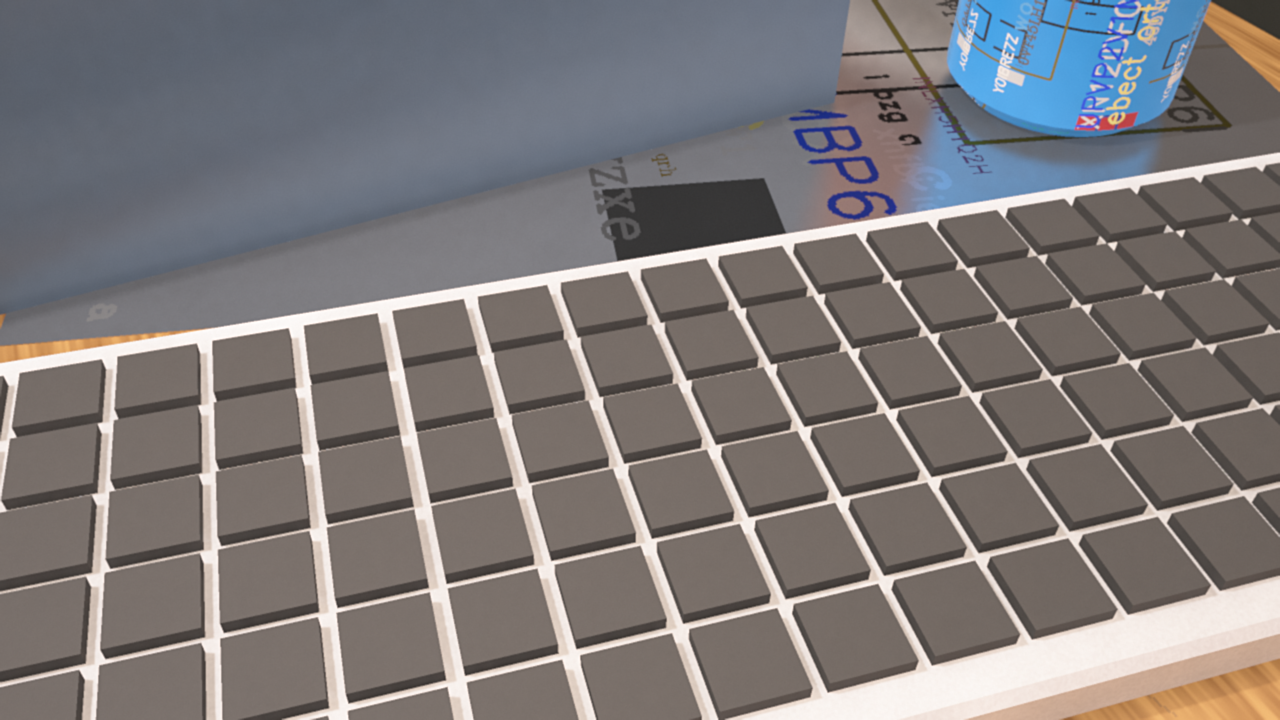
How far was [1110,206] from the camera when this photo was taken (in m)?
0.285

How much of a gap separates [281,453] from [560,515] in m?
0.057

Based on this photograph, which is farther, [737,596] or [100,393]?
[100,393]

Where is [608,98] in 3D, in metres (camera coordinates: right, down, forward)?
(-0.009, -0.071, 0.312)

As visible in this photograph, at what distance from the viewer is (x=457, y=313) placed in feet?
0.823

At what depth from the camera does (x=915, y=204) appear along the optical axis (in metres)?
0.313

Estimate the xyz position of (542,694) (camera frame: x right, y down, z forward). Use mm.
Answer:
(-16, 54, 184)

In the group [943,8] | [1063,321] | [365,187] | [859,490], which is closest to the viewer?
[859,490]

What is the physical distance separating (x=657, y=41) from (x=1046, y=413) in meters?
0.145

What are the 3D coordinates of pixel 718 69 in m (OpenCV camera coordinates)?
(0.022, -0.082, 0.323)

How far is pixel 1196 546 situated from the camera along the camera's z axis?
0.209 m

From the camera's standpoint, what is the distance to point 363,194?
0.297 meters

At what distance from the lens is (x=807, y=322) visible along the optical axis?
0.251m

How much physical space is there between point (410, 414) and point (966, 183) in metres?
0.175

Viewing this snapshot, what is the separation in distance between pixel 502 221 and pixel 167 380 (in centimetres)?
10.1

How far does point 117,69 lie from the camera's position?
0.816ft

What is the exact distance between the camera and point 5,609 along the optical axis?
0.193 meters

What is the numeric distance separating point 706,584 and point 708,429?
0.040 m

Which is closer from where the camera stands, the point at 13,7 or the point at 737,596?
the point at 737,596

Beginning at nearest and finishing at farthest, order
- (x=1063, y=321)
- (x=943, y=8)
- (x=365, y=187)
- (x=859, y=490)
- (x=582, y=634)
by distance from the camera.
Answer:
(x=582, y=634) < (x=859, y=490) < (x=1063, y=321) < (x=365, y=187) < (x=943, y=8)

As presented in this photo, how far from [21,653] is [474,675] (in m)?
0.074

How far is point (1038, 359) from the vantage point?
24.8 centimetres

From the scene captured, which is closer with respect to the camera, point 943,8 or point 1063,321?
point 1063,321
